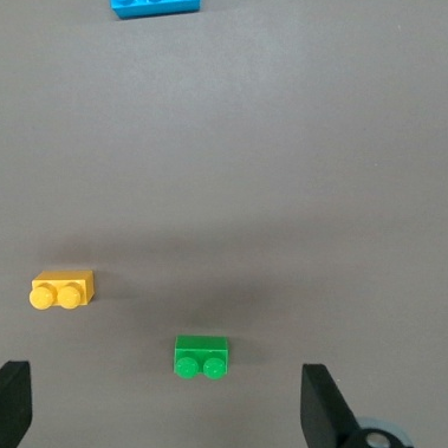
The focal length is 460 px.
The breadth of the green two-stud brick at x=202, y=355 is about 0.044 metres.
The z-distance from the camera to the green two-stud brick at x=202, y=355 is 0.534 metres.
